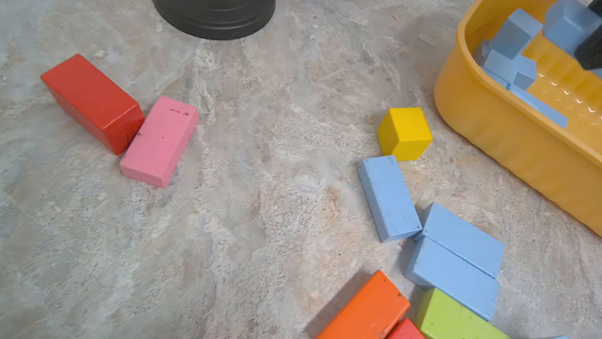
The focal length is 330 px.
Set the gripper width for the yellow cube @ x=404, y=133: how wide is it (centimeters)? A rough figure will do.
That'd be about 4 cm.
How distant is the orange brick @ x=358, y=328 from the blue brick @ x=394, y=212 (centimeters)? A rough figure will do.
Straight line: 8 cm.
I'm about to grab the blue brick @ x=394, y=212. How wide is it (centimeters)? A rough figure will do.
Looks like 3 cm.
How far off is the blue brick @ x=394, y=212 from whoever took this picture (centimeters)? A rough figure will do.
23 cm from the camera.
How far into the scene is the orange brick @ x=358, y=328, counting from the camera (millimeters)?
Its depth is about 192 mm.
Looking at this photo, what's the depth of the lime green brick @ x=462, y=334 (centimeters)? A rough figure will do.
Looks like 20 cm.
